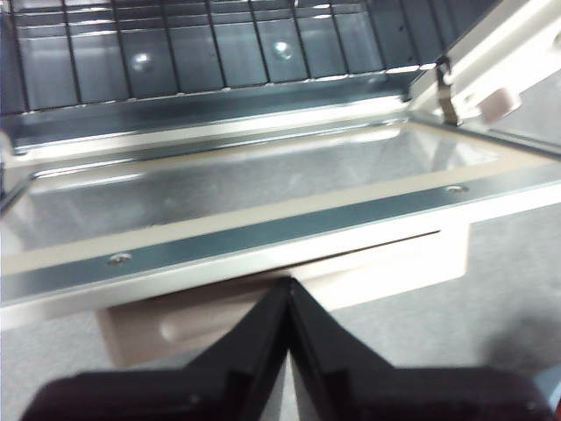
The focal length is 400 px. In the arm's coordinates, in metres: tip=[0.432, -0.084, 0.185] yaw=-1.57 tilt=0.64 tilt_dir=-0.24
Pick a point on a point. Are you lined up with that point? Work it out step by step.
Point: pixel (287, 283)
Going straight down, the gripper lands at: (253, 311)
Offset right in the picture ≈ -0.001 m
Offset up in the picture ≈ 0.007 m
Picture right, in the arm's axes = (cos(yaw), sin(yaw)) = (cos(-1.57), sin(-1.57)) = (0.001, -1.000)
Picture up, in the arm's axes = (-sin(yaw), cos(yaw)) = (1.000, 0.001)
Move = offset right * picture right + offset up * picture up = -0.001 * (0.001, -1.000) + 0.007 * (1.000, 0.001) = (0.007, 0.001) m
Goal = tip + move = (0.432, -0.084) + (0.007, 0.001) = (0.439, -0.083) m
Length of the move = sqrt(0.007^2 + 0.001^2) = 0.007 m
Lined up (within 0.02 m)? 0.007 < 0.02, so yes
